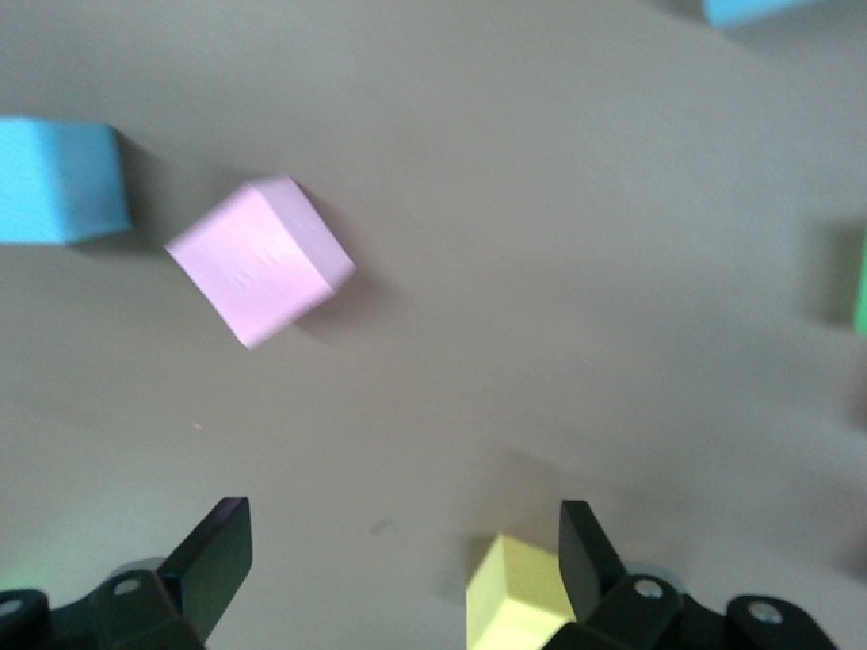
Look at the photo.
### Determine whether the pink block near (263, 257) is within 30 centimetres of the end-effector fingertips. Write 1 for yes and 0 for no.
1

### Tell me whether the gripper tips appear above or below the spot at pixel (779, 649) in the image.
above

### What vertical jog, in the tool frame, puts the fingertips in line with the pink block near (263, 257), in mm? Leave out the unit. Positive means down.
-90

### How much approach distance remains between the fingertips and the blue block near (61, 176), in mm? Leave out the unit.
116

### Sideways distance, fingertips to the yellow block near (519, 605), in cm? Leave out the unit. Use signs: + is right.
6.3

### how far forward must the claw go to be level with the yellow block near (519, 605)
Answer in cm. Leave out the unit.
16.1

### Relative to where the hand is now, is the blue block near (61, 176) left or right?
left

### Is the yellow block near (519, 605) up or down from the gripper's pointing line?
down

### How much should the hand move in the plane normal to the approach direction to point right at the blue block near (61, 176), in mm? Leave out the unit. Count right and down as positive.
[-184, -132]

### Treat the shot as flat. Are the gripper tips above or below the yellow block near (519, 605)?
above

